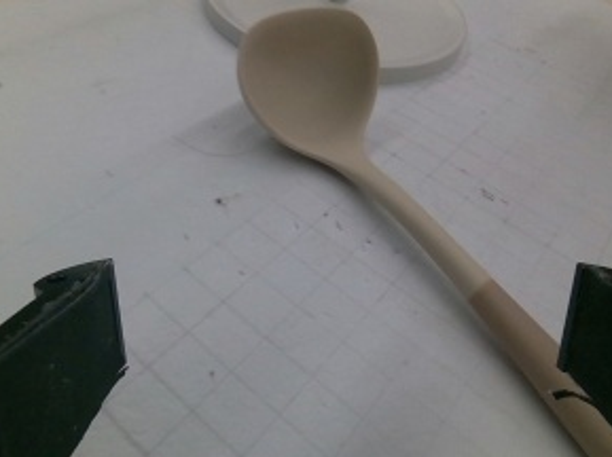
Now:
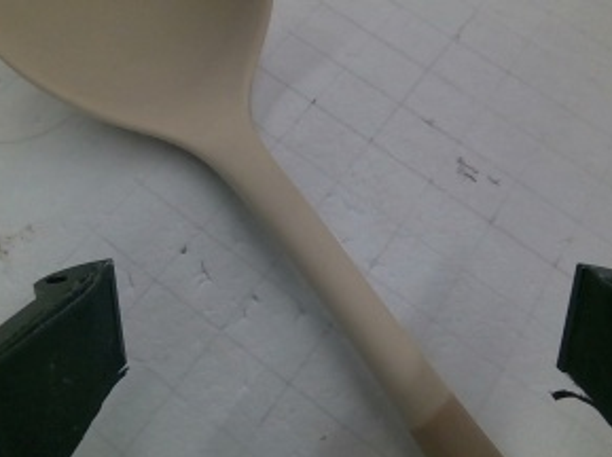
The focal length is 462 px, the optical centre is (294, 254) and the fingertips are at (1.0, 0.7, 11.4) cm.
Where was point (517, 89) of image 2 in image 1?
[514, 159]
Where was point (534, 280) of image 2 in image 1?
[535, 251]
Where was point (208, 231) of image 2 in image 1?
[339, 207]
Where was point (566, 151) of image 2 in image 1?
[547, 191]
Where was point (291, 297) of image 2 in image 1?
[389, 244]
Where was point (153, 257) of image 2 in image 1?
[309, 215]
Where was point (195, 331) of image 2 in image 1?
[335, 252]
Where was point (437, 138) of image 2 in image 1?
[468, 178]
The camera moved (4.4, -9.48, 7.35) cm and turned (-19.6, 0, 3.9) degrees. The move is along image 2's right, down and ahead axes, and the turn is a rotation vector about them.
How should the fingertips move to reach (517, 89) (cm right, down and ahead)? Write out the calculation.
Same point in image 1: (514, 159)
Lens distortion: small
With the camera's turn undone = (514, 159) rotated by (19.6, 0, -3.9) degrees = (534, -44)
Parallax in y = -44 - 89 = -133 px
Pixels from centre = -44 - 254 = -298 px
Depth = (focal length * move down - pixels from centre * move ahead) / parallax = (462 * (-9.48) - (-298) * 7.35) / (-133) = (-4379.76 - (-2190.3)) / (-133) = -2189.46 / (-133) = 16.5 cm
Right of the camera = (x - centre x) * depth / focal length = (517 - 294) * 16.5 / 462 = 8.0 cm
Down from the camera = (y - centre y) * depth / focal length = (89 - 254) * 16.5 / 462 = -5.9 cm
Offset = (right, down, depth) - fingertips = (8.0, -5.9, 16.5) - (1.0, 0.7, 11.4) = (7.0, -6.6, 5.1) cm
Would the fingertips close on that exact spot? no
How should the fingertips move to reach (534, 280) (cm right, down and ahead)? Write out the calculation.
Same point in image 1: (535, 251)
Lens distortion: small
With the camera's turn undone = (535, 251) rotated by (19.6, 0, -3.9) degrees = (546, 68)
Parallax in y = 68 - 280 = -212 px
Pixels from centre = 68 - 254 = -186 px
Depth = (focal length * move down - pixels from centre * move ahead) / parallax = (462 * (-9.48) - (-186) * 7.35) / (-212) = (-4379.76 - (-1367.1)) / (-212) = -3012.66 / (-212) = 14.2 cm
Right of the camera = (x - centre x) * depth / focal length = (534 - 294) * 14.2 / 462 = 7.4 cm
Down from the camera = (y - centre y) * depth / focal length = (280 - 254) * 14.2 / 462 = 0.8 cm
Offset = (right, down, depth) - fingertips = (7.4, 0.8, 14.2) - (1.0, 0.7, 11.4) = (6.4, 0.1, 2.8) cm
Would the fingertips close on that exact spot? no
